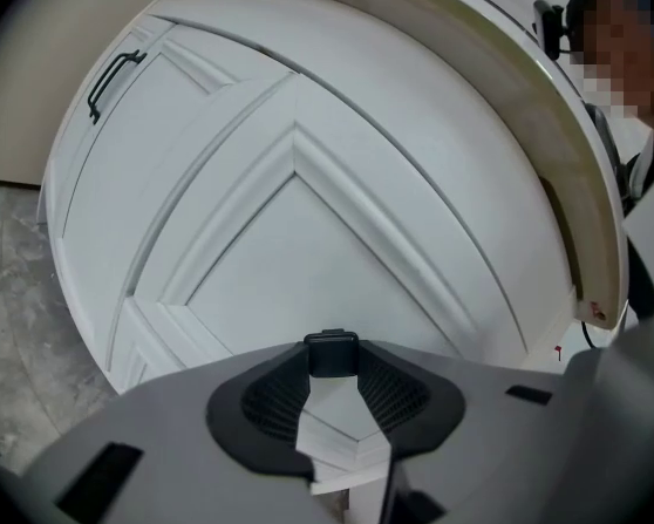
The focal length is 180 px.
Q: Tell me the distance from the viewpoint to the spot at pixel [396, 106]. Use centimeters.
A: 48.1cm.
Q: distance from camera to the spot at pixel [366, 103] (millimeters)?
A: 476mm.
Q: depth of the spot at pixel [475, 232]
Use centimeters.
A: 51.8cm.
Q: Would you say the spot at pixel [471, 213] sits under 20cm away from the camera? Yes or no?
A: No.
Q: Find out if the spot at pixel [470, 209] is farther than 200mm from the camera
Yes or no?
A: Yes.
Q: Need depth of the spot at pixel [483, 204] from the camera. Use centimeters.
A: 50.3cm.
